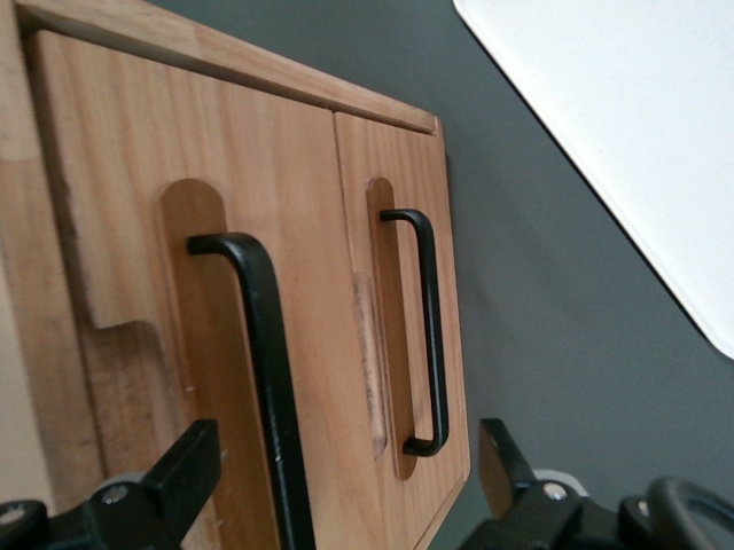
(1) When you look at this photo, can you tell me which of the two, pixel 68,425 or pixel 642,312, is positioned farther away from the camera that took it?
Solution: pixel 642,312
(2) When you look at this photo, can you tell me which of the two, pixel 117,390 or pixel 1,289, is positioned farther away from the camera that took it?
Solution: pixel 117,390
(3) When you look at this photo, can you tell me which of the two, pixel 681,283 or pixel 133,207, is positioned farther away from the camera that took it?
Solution: pixel 681,283
